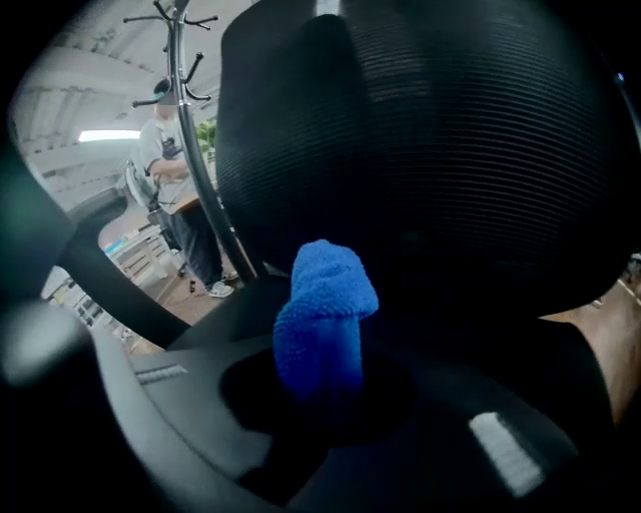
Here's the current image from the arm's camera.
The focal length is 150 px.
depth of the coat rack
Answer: Approximately 28 cm.
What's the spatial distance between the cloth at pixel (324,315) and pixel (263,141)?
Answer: Approximately 14 cm.
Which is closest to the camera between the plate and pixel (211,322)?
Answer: No plate visible.
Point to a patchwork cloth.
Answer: Not found.
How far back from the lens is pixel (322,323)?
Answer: Approximately 6 cm.
